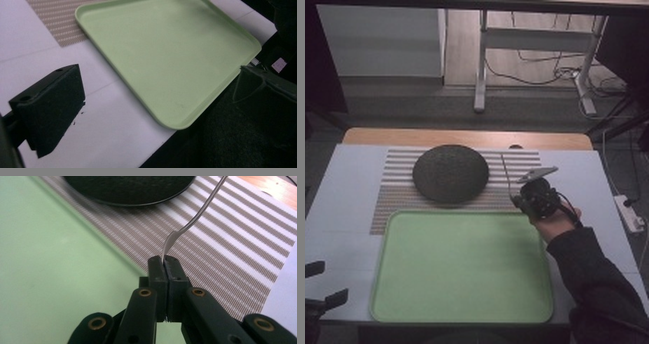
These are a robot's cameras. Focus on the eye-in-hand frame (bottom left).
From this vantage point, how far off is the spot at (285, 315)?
The spot at (285, 315) sits about 16.6 centimetres away.
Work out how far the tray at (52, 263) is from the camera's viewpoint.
Approximately 17.0 centimetres.
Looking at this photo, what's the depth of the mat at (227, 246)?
Around 19.6 centimetres.
